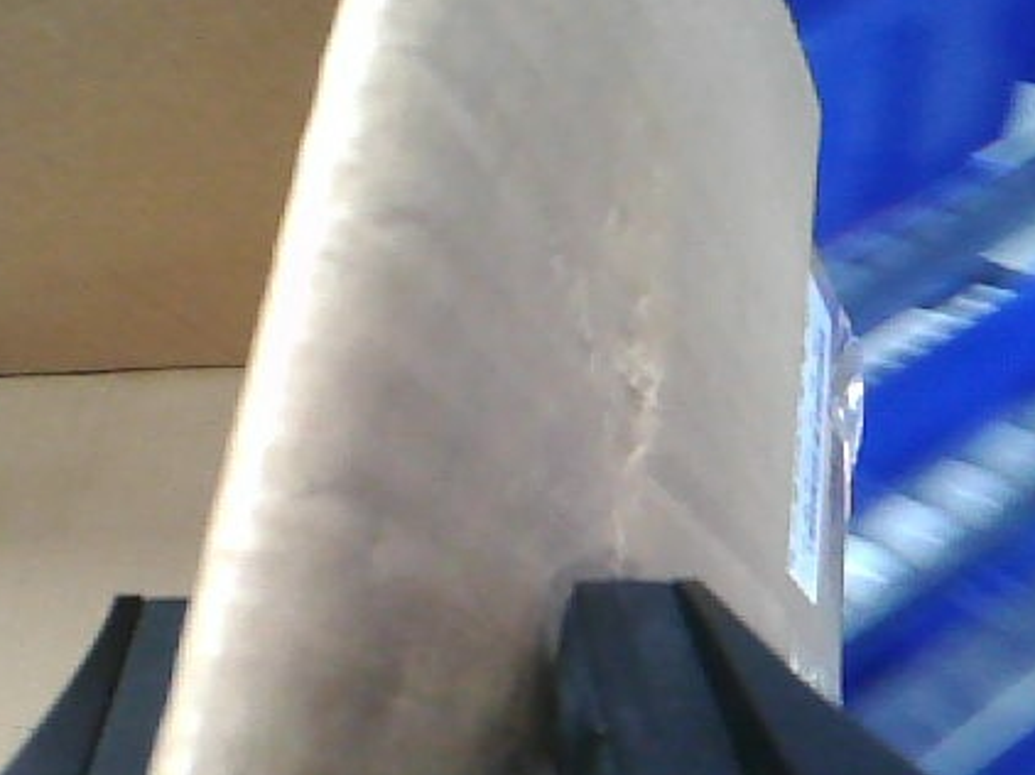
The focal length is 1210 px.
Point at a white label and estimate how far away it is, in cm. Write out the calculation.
Position in the image: (810, 513)
Endpoints: (805, 594), (823, 295)
Span in the image = sqrt((823 - 805)**2 + (594 - 295)**2) = 300 px
Real span ~ 5.4 cm
Distance = focal length * real span / span in the image = 1210 * 5.4 / 300 = 21.8 cm
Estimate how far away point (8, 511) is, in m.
0.39
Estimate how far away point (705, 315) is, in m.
0.15
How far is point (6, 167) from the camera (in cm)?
30.8
